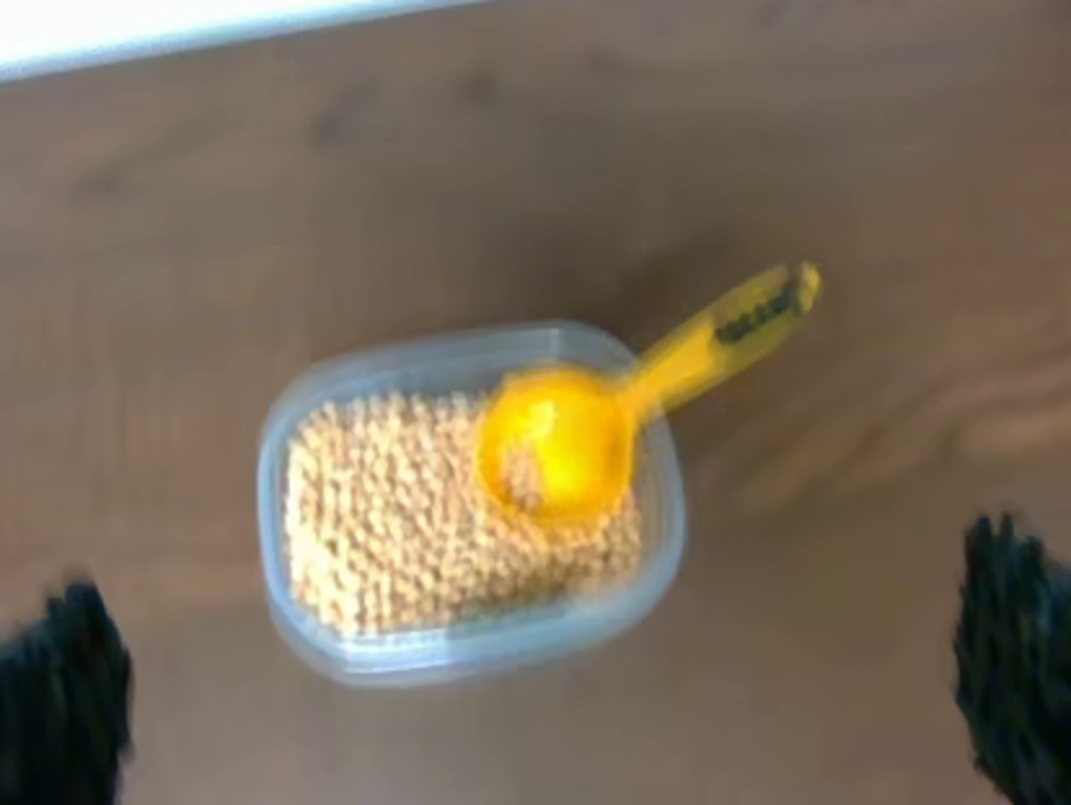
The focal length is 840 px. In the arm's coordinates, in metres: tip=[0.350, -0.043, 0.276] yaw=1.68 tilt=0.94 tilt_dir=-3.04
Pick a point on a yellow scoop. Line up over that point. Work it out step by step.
Yellow scoop: at (565, 418)
Going straight down, the gripper lands at: (506, 757)
Gap right in the picture ≈ 0.022 m
Gap up in the picture ≈ 0.120 m
Picture right, in the arm's axes = (cos(yaw), sin(yaw)) = (cos(1.68), sin(1.68)) = (-0.109, 0.994)
Picture up, in the arm's axes = (-sin(yaw), cos(yaw)) = (-0.994, -0.109)
Move = gap right × picture right + gap up × picture up = 0.022 × (-0.109, 0.994) + 0.120 × (-0.994, -0.109) = (-0.122, 0.009) m
New position = tip + move = (0.350, -0.043) + (-0.122, 0.009) = (0.228, -0.034) m
Distance to move = √((-0.122)² + 0.009²) = 0.122 m
Already lined up (within 0.02 m)? 0.122 ≥ 0.02, so no
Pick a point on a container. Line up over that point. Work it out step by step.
Container: at (441, 366)
Going straight down, the gripper lands at: (506, 757)
Gap right in the picture ≈ -0.029 m
Gap up in the picture ≈ 0.144 m
Picture right, in the arm's axes = (cos(yaw), sin(yaw)) = (cos(1.68), sin(1.68)) = (-0.109, 0.994)
Picture up, in the arm's axes = (-sin(yaw), cos(yaw)) = (-0.994, -0.109)
Move = gap right × picture right + gap up × picture up = -0.029 × (-0.109, 0.994) + 0.144 × (-0.994, -0.109) = (-0.140, -0.045) m
New position = tip + move = (0.350, -0.043) + (-0.140, -0.045) = (0.210, -0.088) m
Distance to move = √((-0.140)² + (-0.045)²) = 0.147 m
Already lined up (within 0.02 m)? 0.147 ≥ 0.02, so no
